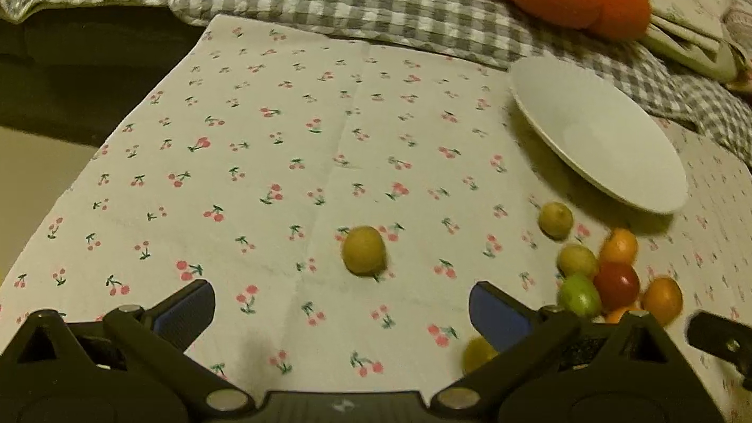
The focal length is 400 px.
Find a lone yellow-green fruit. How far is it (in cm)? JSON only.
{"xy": [364, 250], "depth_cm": 21.7}
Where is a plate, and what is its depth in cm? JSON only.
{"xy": [607, 138], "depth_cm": 33.7}
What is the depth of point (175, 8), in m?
0.408
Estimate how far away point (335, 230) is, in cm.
24.4
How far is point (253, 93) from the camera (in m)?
0.332
